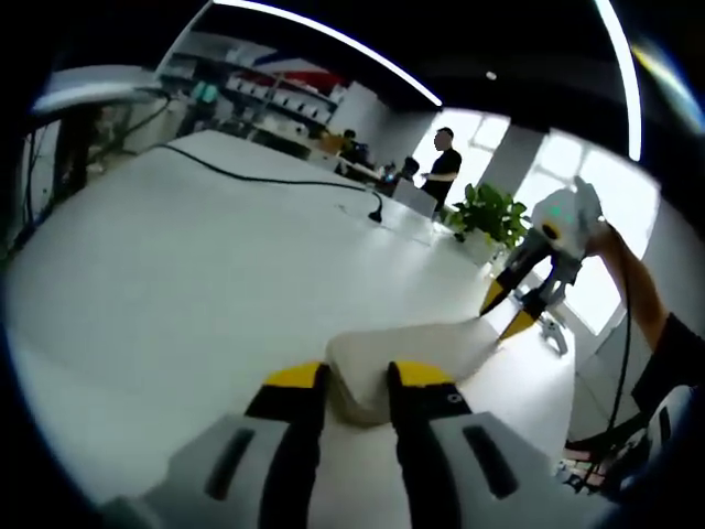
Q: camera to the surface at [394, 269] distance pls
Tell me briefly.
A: The depth of the surface at [394, 269] is 0.348 m.
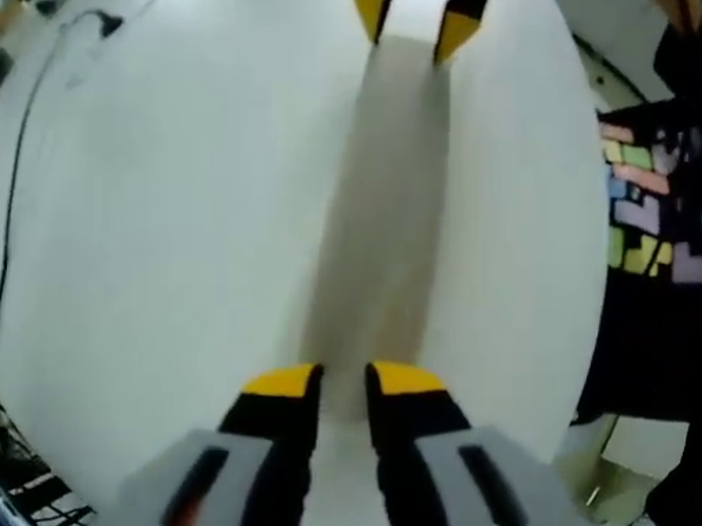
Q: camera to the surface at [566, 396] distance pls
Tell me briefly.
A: The depth of the surface at [566, 396] is 0.157 m.
